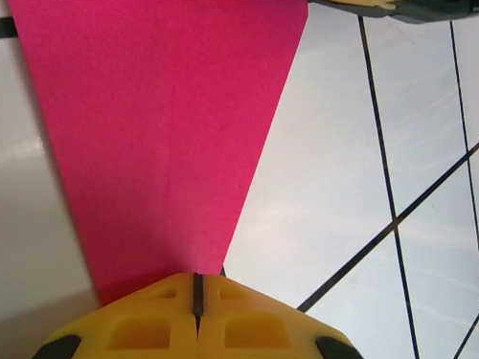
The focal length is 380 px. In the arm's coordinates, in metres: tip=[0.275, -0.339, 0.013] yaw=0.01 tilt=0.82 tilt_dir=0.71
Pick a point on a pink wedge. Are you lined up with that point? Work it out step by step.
Pink wedge: pixel (166, 116)
Where the gripper would land if lowered straight down: (187, 289)
Gap right in the image ~ -0.008 m
Gap up in the image ~ 0.044 m
Image right, in the arm's axes = (cos(yaw), sin(yaw)) = (cos(0.01), sin(0.01)) = (1.000, 0.010)
Image up, in the arm's axes = (-sin(yaw), cos(yaw)) = (-0.010, 1.000)
Move = gap right * image right + gap up * image up = -0.008 * (1.000, 0.010) + 0.044 * (-0.010, 1.000) = (-0.008, 0.044) m
Goal = tip + move = (0.275, -0.339) + (-0.008, 0.044) = (0.267, -0.295) m
Length of the move = sqrt((-0.008)**2 + 0.044**2) = 0.045 m
Lined up (within 0.02 m)? 0.045 >= 0.02, so no
